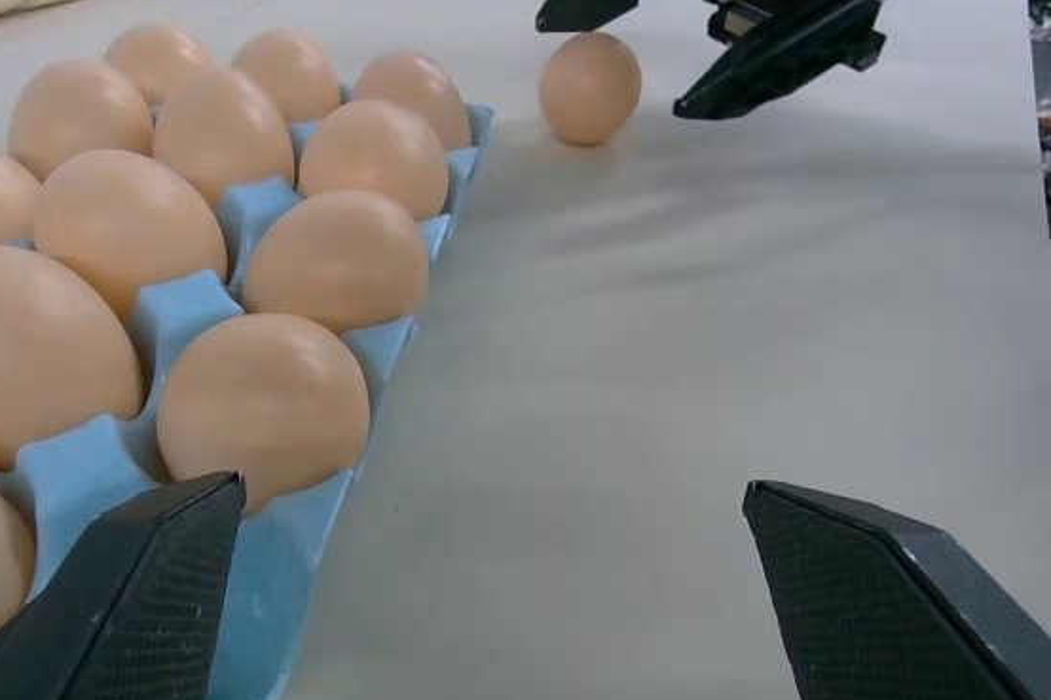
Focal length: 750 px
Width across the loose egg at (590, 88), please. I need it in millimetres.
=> ~38 mm
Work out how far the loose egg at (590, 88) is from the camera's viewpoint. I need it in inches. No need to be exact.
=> ~11 in
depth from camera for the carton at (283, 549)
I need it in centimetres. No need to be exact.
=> ~13 cm
